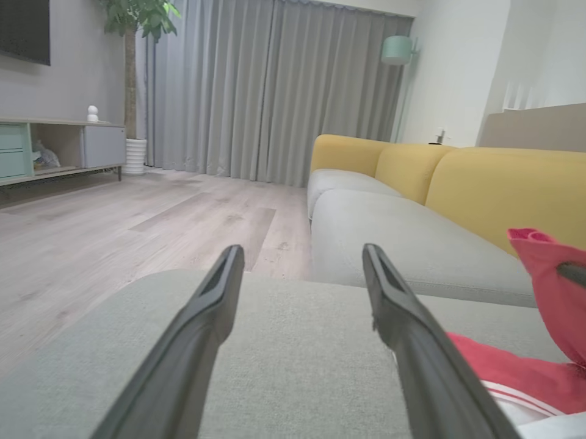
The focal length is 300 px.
Measured from the camera, the grey seat near 289,366 is 0.28 m away.
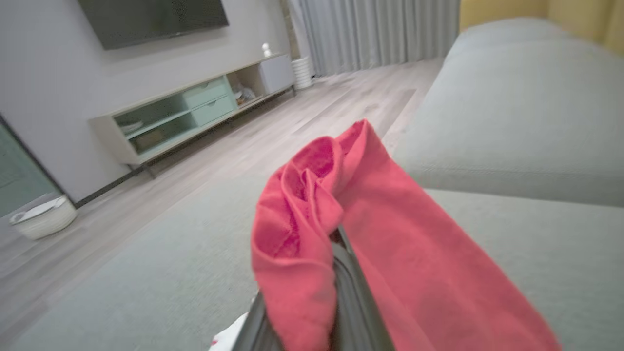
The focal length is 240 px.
Measured from the camera, the low cabinet near 194,111 is 1.94 m away.
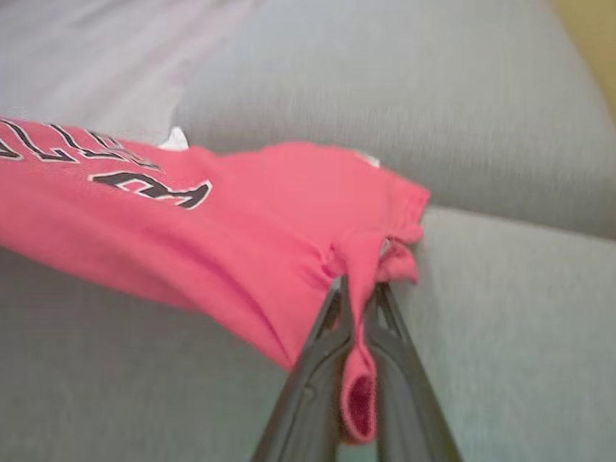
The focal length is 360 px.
Measured from the camera, point 487,443 is 0.15 m away.
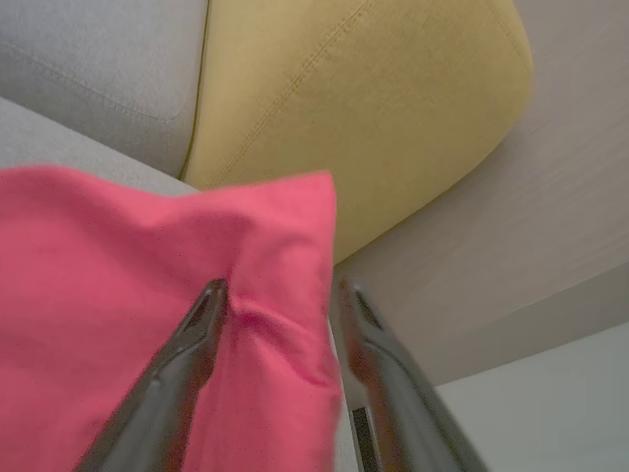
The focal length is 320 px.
Measured from the camera, the pale wall near 579,163 is 0.39 m away.
